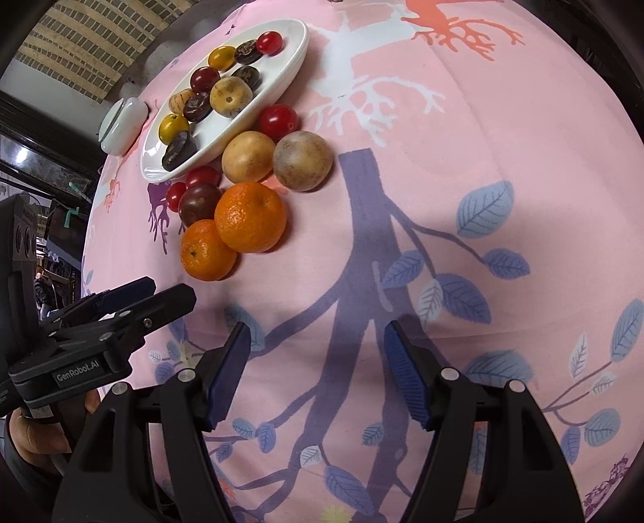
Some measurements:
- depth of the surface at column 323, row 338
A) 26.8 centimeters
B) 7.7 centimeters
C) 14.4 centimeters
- C
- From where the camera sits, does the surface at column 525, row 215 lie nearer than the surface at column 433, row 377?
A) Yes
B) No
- B
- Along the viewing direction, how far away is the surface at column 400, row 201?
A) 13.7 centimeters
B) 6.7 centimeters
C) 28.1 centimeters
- A
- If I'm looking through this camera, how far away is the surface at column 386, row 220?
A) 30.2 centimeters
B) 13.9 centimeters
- B
